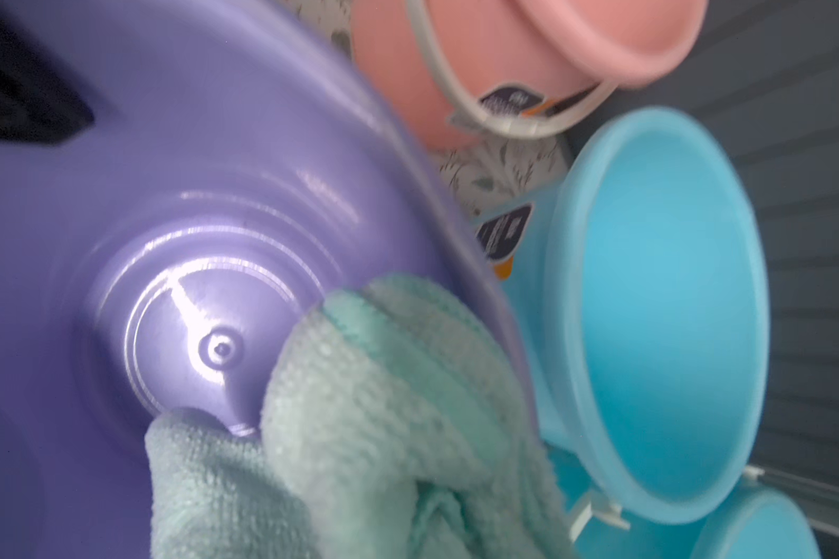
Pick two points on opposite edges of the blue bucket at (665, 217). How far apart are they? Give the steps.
Actual size ≈ 20.2 cm
Edges: (588, 142), (708, 513)
Size in pixels = √((708 - 588)² + (513 - 142)²) = 390 px
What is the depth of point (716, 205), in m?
0.26
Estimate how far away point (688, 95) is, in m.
0.37
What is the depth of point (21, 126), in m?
0.07
